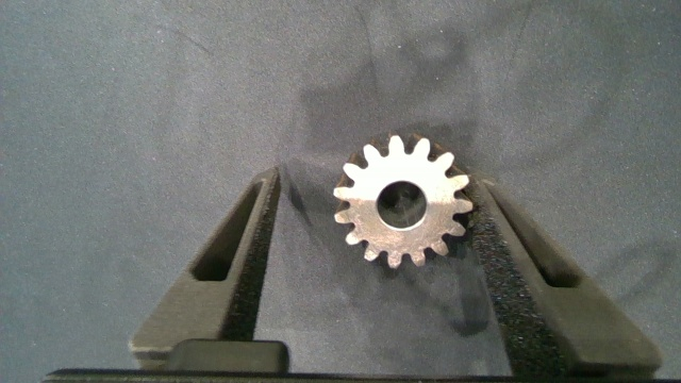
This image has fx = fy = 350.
Not the pixel distance, the real one: how far is the surface at (x=163, y=277) from the smaller gear seen at (x=401, y=200)? Answer: roughly 10.7 cm
21 cm — is the smaller gear seen at (x=401, y=200) closer than that to the camera? Answer: yes
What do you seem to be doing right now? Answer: I seem to be picking up or placing a metal gear with my gripper.
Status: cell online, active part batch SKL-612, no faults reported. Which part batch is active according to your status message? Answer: Batch SKL-612.
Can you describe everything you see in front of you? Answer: I see a shiny metal gear with a round hole in its centre, sitting between the two dark fingers of my gripper. Beneath it is a dark grey surface with a few faint scratches and shadows.
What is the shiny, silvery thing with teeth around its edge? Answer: It is a metal gear.
